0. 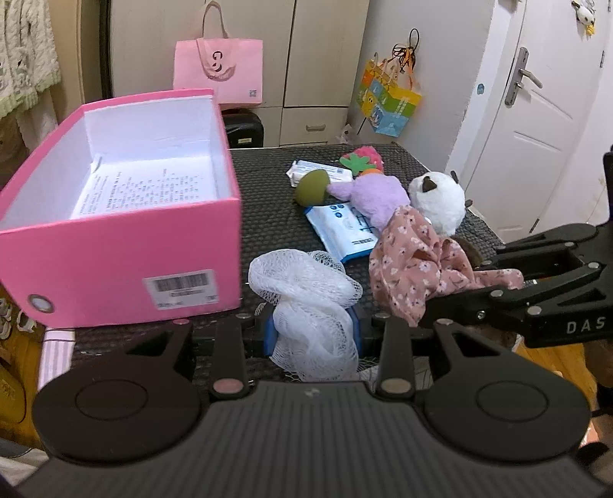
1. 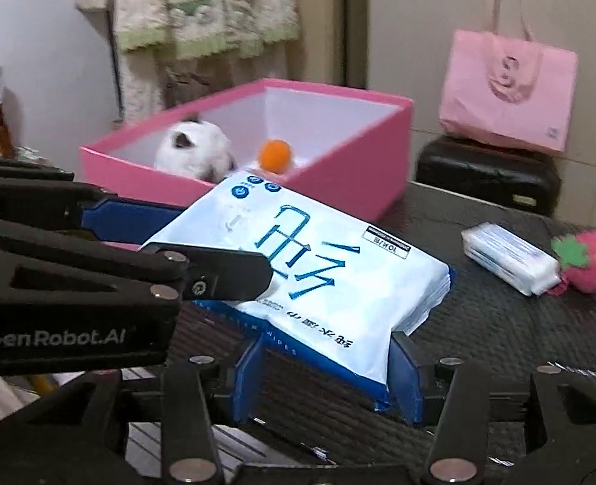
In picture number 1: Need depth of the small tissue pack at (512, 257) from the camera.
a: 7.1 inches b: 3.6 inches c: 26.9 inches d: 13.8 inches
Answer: d
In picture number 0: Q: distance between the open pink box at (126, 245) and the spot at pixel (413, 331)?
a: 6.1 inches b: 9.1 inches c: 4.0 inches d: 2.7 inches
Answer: a
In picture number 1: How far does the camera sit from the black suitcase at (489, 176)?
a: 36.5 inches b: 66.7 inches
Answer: a
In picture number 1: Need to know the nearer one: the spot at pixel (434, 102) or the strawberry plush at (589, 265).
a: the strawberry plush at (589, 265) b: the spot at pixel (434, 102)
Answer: a
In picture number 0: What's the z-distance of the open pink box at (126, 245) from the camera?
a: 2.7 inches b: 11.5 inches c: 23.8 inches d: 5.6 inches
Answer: d
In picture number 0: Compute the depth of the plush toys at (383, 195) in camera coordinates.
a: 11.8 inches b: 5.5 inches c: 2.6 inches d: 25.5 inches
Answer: a
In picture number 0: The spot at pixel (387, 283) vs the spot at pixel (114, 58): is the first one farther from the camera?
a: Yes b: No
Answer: b
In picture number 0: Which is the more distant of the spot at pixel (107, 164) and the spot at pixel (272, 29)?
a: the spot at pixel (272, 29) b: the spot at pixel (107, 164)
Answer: a
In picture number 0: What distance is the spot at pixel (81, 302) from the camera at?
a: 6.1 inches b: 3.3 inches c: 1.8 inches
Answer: a
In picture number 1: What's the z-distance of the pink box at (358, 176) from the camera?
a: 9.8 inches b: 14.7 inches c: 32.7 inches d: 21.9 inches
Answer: b
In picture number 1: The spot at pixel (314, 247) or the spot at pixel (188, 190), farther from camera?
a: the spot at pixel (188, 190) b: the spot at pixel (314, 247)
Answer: a
